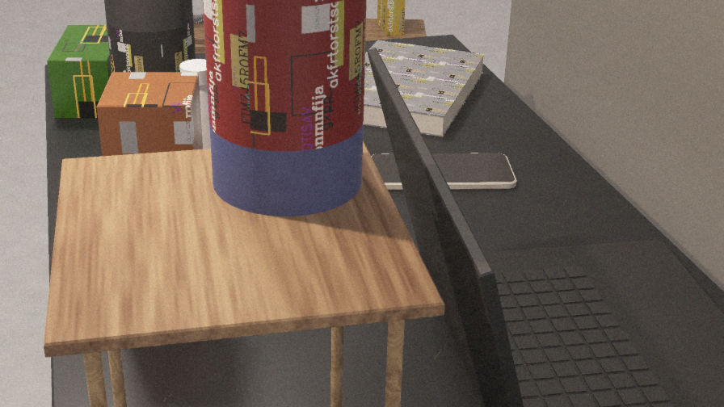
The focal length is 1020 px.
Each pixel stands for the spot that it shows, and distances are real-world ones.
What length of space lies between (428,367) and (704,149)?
1.479 ft

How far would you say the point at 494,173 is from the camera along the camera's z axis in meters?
1.085

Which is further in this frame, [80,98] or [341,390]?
[80,98]

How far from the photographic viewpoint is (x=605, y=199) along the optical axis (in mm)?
1057

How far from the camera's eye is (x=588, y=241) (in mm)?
981

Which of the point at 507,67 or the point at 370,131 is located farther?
the point at 507,67

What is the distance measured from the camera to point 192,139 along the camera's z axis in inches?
30.98

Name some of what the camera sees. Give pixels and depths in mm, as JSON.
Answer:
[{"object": "book", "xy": [423, 83], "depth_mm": 1255}, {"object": "box", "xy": [79, 71], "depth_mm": 1178}]

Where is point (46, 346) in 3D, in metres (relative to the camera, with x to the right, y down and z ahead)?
(-0.142, 0.064, 0.461)

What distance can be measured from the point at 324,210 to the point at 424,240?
0.261 meters

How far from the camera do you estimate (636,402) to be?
751 millimetres

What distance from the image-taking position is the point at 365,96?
121.5 centimetres

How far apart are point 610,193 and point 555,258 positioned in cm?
17.4

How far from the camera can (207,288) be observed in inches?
19.80

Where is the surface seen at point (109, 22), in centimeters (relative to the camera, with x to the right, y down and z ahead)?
(-25.4, -18.2, 102.9)

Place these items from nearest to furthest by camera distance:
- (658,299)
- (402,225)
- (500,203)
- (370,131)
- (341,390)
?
(402,225), (341,390), (658,299), (500,203), (370,131)

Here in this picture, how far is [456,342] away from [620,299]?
15.9 cm

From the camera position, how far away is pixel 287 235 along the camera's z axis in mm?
550
